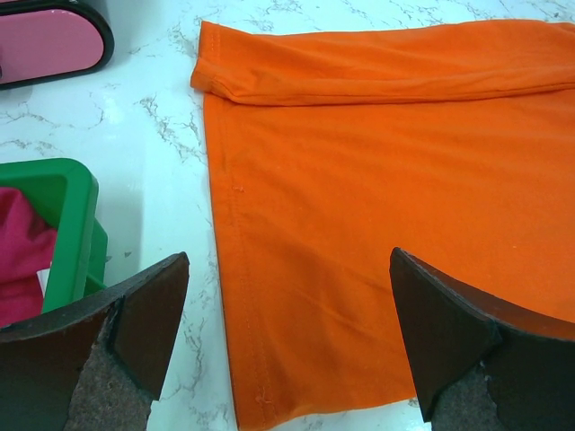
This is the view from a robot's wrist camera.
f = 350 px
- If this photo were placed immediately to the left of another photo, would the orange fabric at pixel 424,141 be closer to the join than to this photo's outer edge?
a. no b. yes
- b
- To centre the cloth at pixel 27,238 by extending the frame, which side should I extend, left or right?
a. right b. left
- b
